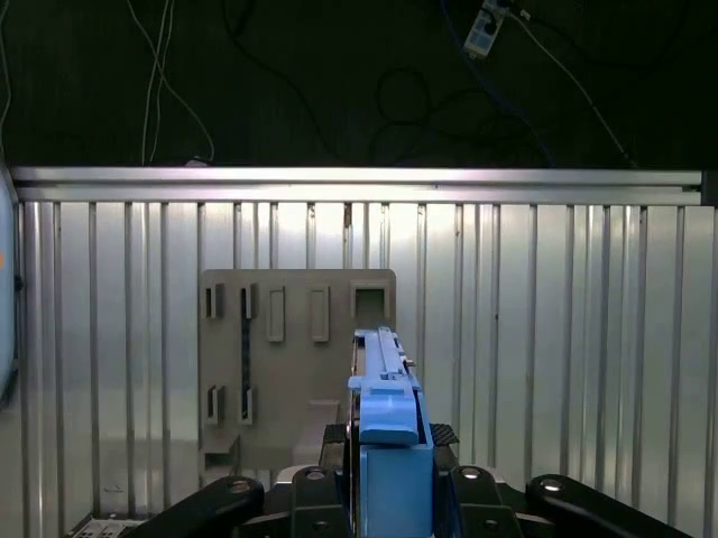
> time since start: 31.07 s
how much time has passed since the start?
31.07 seconds
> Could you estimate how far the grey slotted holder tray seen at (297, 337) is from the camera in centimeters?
47.5 cm
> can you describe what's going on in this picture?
a gripper reaches in from the bottom of the view with a light blue part at its fingers, over a ribbed silver metal surface. a grey slotted plate sits on the surface just behind it. past the metal edge it's dark, with some loose cables and what looks like a power strip.
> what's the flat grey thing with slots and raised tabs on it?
it looks like a grey plastic holder or fixture plate with slots in it.
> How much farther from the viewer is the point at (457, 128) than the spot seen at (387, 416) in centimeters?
113.9 cm
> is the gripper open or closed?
it looks closed on the blue part
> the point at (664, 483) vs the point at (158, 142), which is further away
The point at (158, 142)
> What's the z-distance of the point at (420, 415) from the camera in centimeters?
14.6 cm
